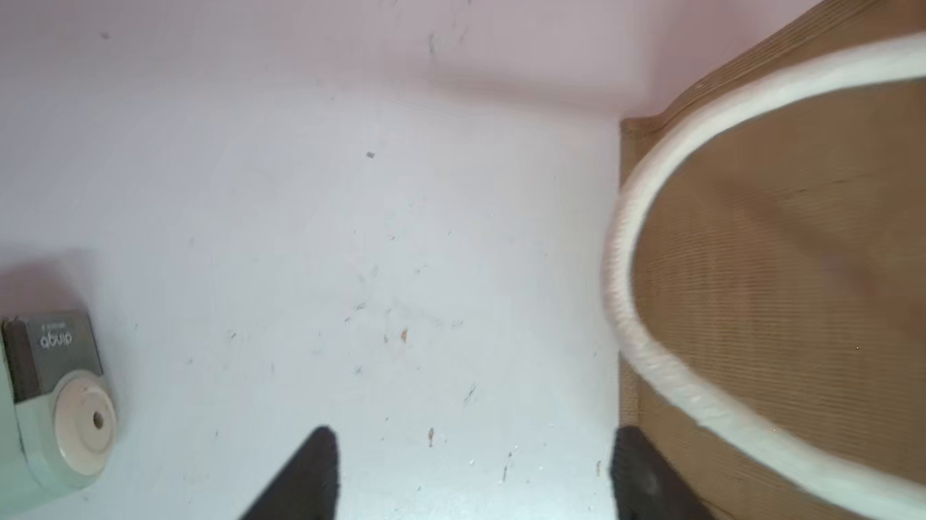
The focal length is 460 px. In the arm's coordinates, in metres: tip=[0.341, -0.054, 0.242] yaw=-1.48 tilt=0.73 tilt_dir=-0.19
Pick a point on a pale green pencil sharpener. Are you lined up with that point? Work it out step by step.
Pale green pencil sharpener: at (1, 417)
Going straight down, the gripper lands at: (390, 355)
Gap right in the picture ≈ -0.180 m
Gap up in the picture ≈ -0.018 m
Picture right, in the arm's axes = (cos(yaw), sin(yaw)) = (cos(-1.48), sin(-1.48)) = (0.091, -0.996)
Picture up, in the arm's axes = (-sin(yaw), cos(yaw)) = (0.996, 0.091)
Move = gap right × picture right + gap up × picture up = -0.180 × (0.091, -0.996) + (-0.018) × (0.996, 0.091) = (-0.034, 0.178) m
Goal = tip + move = (0.341, -0.054) + (-0.034, 0.178) = (0.307, 0.124) m
Distance to move = √((-0.034)² + 0.178²) = 0.181 m
Lined up (within 0.02 m)? 0.181 ≥ 0.02, so no
